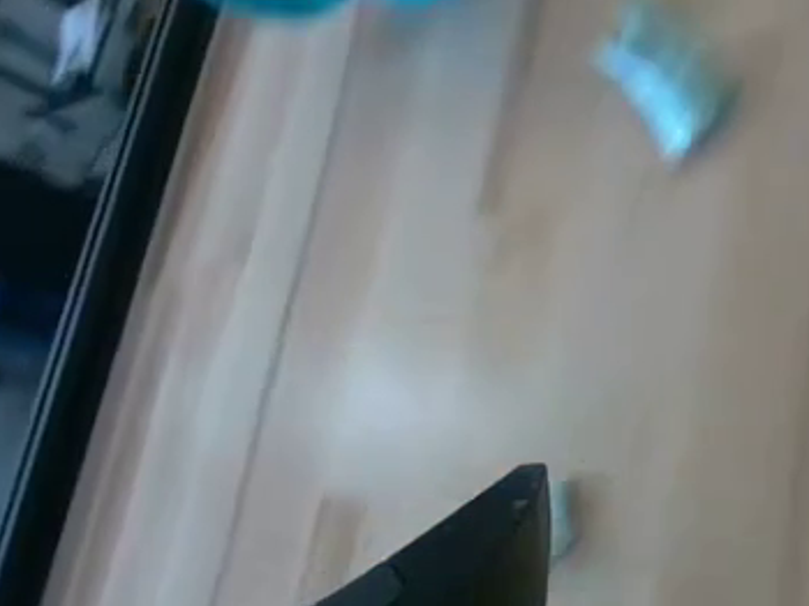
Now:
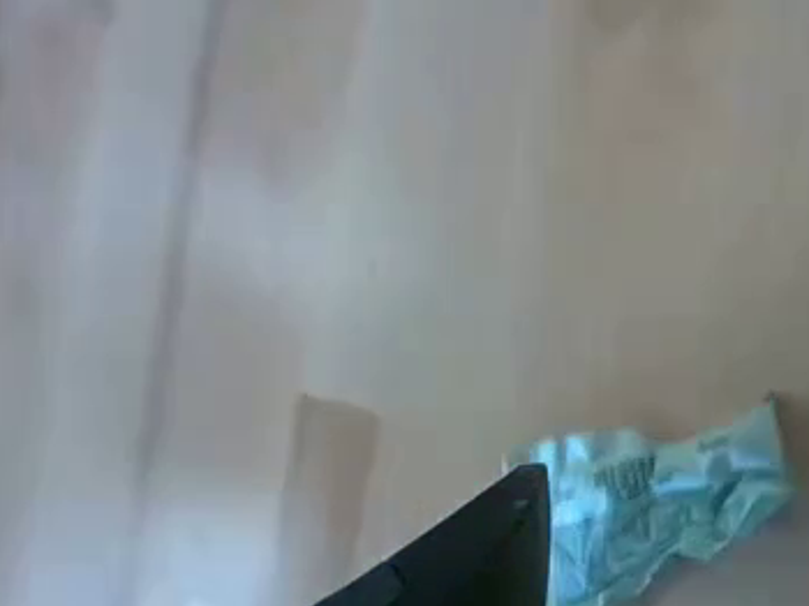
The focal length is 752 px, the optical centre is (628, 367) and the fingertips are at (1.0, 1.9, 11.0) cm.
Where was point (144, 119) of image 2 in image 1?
[256, 322]
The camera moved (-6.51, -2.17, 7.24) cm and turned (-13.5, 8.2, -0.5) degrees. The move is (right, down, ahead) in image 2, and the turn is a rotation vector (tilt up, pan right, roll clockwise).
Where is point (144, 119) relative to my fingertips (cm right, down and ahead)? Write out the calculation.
In image 1: (256, 322)
Lens distortion: small
Corrected for the turn = (256, 322) rotated by (13.5, -8.2, 0.5) degrees = (90, 121)
Shift in x = 90 - 144 = -54 px
Pixels from centre = 90 - 628 = -538 px
Depth = (focal length × move right - pixels from centre × move ahead) / shift = (752 × (-6.51) - (-538) × 7.24) / (-54) = (-4895.52 - (-3895.12)) / (-54) = -1000.4 / (-54) = 18.5 cm
Right of the camera ≈ -12.1 cm
Down from the camera ≈ -6.2 cm
Offset = (right, down, depth) - fingertips = (-12.1, -6.2, 18.5) - (1.0, 1.9, 11.0) = (-13.1, -8.1, 7.5) cm
If I closed now, would that point be between the fingertips? no
